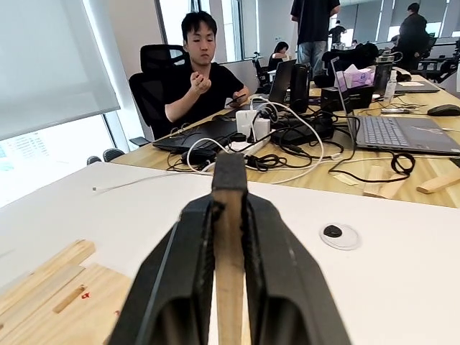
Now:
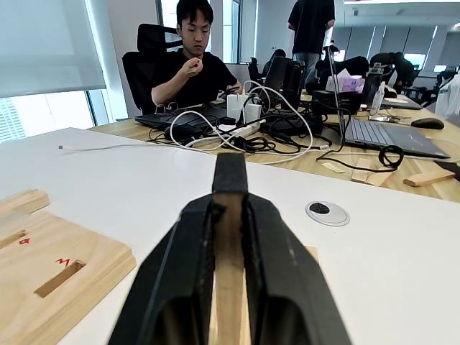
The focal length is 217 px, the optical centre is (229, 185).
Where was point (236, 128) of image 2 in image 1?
[248, 146]
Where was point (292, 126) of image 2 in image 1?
[302, 135]
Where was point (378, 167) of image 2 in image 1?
[390, 175]
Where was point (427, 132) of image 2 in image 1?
[444, 121]
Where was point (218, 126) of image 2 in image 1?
[230, 145]
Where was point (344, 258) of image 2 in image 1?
[357, 284]
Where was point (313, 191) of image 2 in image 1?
[325, 211]
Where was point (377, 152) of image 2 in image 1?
[390, 156]
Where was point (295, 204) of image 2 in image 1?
[308, 229]
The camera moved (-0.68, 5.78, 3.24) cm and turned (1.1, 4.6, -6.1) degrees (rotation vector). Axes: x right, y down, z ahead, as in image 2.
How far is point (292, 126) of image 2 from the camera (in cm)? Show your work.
In image 1: (302, 135)
Lens distortion: small
Without the rotation = (302, 135) rotated by (-1.1, -4.6, 6.1) degrees = (287, 147)
Disparity in y = 147 - 126 = 21 px
Pixels from centre = 147 - 185 = -38 px
Depth = (focal length * move down - pixels from centre * move ahead) / disparity = (217 * 5.78 - (-38) * 3.24) / 21 = (1254.26 - (-123.12)) / 21 = 1377.38 / 21 = 65.6 cm
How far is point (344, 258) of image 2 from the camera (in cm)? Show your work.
In image 1: (357, 284)
Lens distortion: small
Without the rotation = (357, 284) rotated by (-1.1, -4.6, 6.1) degrees = (325, 297)
Disparity in y = 297 - 258 = 39 px
Pixels from centre = 297 - 185 = 112 px
Depth = (focal length * move down - pixels from centre * move ahead) / disparity = (217 * 5.78 - 112 * 3.24) / 39 = (1254.26 - 362.88) / 39 = 891.38 / 39 = 22.9 cm
